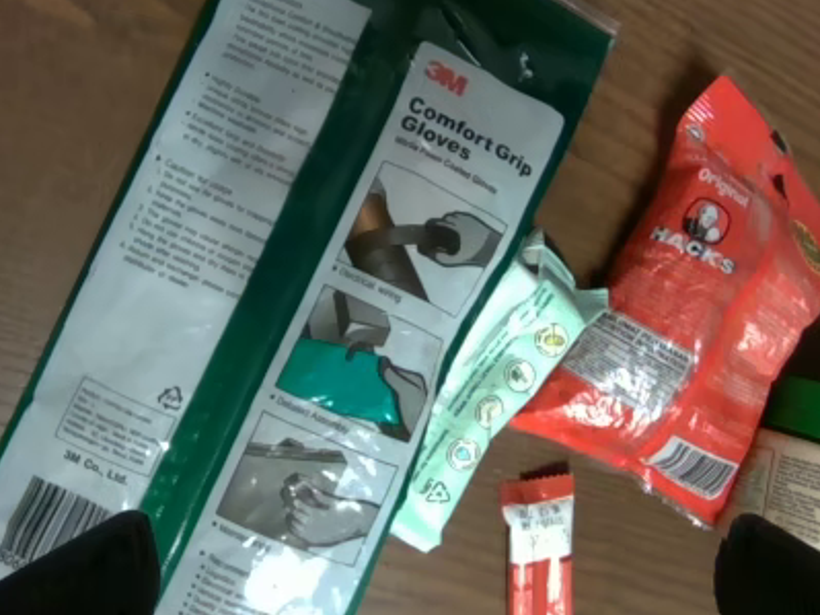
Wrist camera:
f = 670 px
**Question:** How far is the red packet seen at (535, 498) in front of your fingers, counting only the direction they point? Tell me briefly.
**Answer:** Close to 0.150 m.

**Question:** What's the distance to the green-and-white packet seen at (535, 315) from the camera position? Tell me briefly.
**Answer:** It's roughly 0.255 m from the lens.

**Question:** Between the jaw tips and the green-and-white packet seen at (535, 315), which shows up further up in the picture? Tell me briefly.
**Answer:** In the picture, the green-and-white packet seen at (535, 315) appears further up.

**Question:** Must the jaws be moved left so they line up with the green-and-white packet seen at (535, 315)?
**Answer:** No.

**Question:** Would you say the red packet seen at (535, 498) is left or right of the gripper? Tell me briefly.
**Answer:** right

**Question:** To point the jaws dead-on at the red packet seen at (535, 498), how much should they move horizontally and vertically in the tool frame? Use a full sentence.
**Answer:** The gripper should go 0.044 m to the right and 0.123 m down.

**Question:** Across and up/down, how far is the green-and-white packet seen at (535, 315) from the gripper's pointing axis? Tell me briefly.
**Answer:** Move 0.040 m to the right and 0.040 m down.

